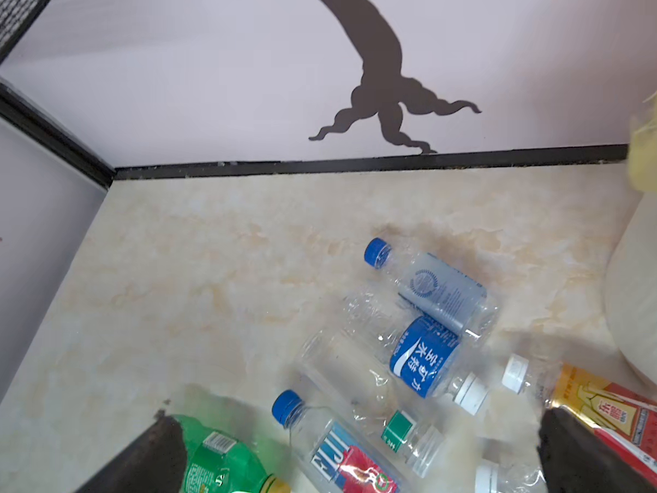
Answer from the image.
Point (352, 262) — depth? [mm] ~486 millimetres
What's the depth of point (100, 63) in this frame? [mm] ~531 millimetres
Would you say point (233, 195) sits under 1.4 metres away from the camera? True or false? true
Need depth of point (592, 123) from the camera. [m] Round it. ~0.44 metres
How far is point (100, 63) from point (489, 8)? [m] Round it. ~0.52 metres
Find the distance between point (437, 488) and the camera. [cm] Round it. ~36 centimetres
